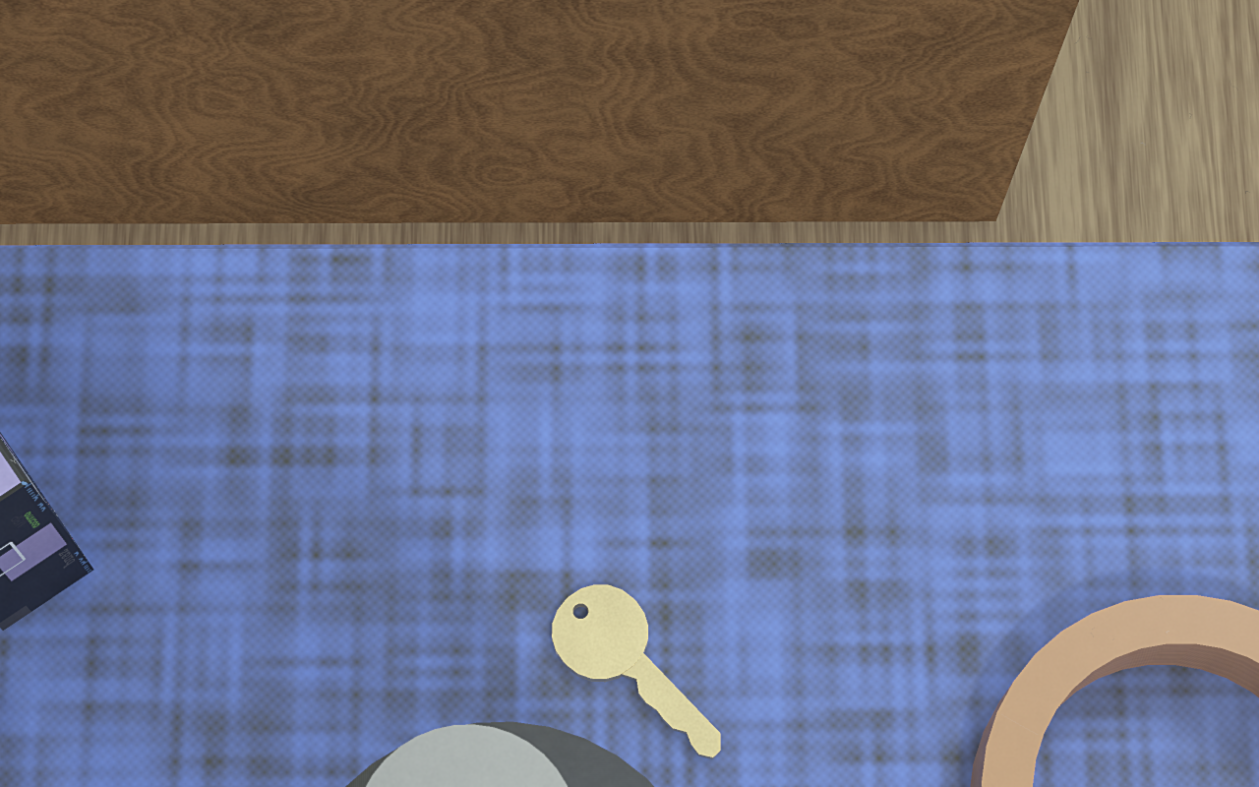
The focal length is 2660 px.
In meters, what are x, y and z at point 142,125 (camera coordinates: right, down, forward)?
(-0.274, -0.151, 1.499)

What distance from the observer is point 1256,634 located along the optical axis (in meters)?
0.646

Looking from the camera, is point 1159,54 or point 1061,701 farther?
point 1159,54

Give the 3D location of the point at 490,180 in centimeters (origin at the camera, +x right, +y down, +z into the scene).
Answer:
(-8.3, -12.6, 157.9)

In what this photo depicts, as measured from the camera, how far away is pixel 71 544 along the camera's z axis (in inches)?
25.46

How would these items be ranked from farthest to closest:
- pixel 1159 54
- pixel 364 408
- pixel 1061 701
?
pixel 1159 54, pixel 364 408, pixel 1061 701

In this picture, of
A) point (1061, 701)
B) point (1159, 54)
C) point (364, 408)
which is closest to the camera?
point (1061, 701)

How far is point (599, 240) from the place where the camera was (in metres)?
1.640

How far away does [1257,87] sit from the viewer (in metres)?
1.676

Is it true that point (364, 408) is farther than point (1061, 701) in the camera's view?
Yes

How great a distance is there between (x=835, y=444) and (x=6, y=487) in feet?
0.697

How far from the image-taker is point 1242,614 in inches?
25.50

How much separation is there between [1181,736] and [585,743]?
24.2 cm

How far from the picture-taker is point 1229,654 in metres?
0.648

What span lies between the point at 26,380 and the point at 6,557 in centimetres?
7.6

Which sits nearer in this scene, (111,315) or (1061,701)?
(1061,701)

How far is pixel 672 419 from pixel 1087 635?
0.120 meters

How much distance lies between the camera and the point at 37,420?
2.249ft

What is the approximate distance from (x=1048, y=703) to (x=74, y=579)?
0.244 metres

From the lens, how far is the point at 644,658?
0.664 m

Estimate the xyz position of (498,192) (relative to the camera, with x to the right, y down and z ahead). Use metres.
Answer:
(-0.079, -0.121, 1.596)

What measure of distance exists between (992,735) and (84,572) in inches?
9.03

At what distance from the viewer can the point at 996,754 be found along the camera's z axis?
0.637 metres
